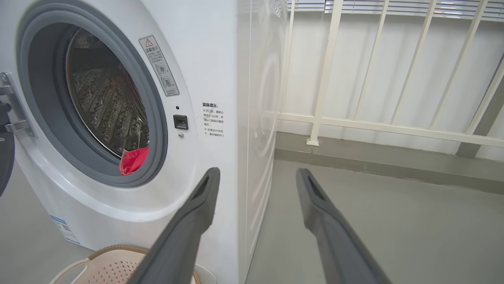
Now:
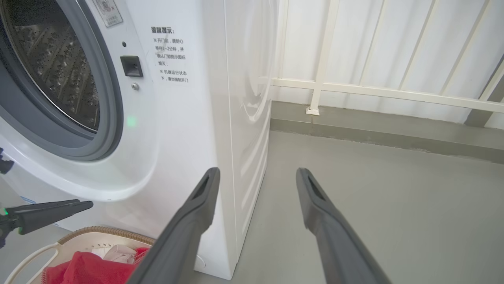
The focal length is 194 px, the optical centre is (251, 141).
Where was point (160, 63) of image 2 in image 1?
[205, 124]
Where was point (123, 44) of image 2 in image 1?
[177, 107]
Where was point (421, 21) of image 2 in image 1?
[406, 65]
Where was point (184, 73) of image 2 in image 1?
[221, 131]
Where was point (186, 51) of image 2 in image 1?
[225, 118]
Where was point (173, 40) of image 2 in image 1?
[216, 111]
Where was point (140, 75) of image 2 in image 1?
[186, 128]
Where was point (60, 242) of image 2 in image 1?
[89, 258]
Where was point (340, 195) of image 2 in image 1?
hidden
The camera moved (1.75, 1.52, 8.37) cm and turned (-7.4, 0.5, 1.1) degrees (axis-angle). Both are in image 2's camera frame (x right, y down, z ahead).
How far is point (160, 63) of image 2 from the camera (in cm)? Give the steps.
Match in image 1: (205, 124)
Lens distortion: small
Without the rotation = (205, 124) rotated by (7.4, -0.5, -1.1) degrees = (202, 99)
Shift in x = 202 - 160 = 42 px
Pixels from centre = 202 - 251 = -49 px
Depth = (focal length * move right - pixels from centre * move ahead) / shift = (194 * 1.75 - (-49) * 8.37) / 42 = (339.5 - (-410.13)) / 42 = 749.63 / 42 = 17.8 cm
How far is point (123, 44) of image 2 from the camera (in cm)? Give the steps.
Match in image 1: (177, 107)
Lens distortion: small
Without the rotation = (177, 107) rotated by (7.4, -0.5, -1.1) degrees = (172, 82)
Shift in x = 172 - 123 = 49 px
Pixels from centre = 172 - 251 = -79 px
Depth = (focal length * move right - pixels from centre * move ahead) / shift = (194 * 1.75 - (-79) * 8.37) / 49 = (339.5 - (-661.23)) / 49 = 1000.73 / 49 = 20.4 cm
